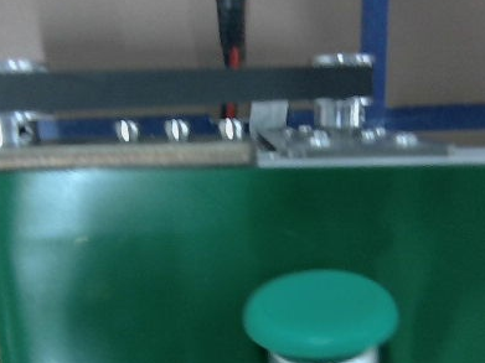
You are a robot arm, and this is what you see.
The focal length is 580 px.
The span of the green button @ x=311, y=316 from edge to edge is 2.7 cm.
